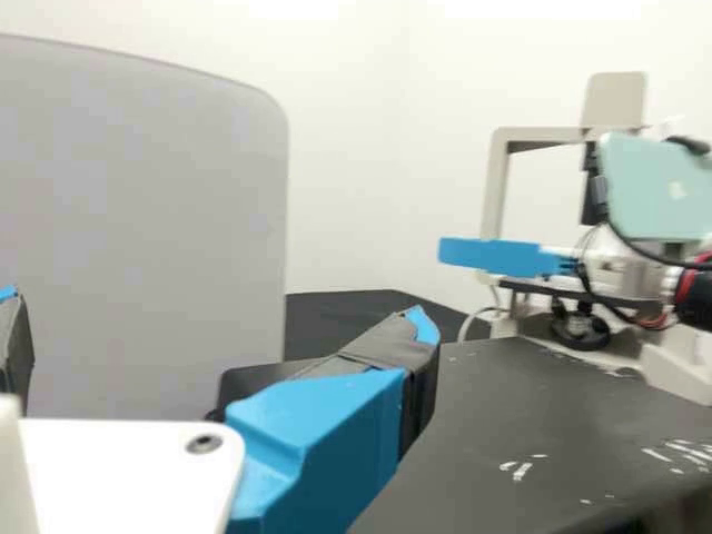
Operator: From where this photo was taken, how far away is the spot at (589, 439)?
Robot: Approximately 339 millimeters.
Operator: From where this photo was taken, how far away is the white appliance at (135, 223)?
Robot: Approximately 379 millimeters.
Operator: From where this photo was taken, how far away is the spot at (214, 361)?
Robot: Approximately 432 millimeters.
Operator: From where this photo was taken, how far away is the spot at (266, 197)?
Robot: Approximately 442 millimeters.
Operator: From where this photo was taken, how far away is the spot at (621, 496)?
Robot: Approximately 276 millimeters.
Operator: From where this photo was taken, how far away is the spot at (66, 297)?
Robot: Approximately 359 millimeters.
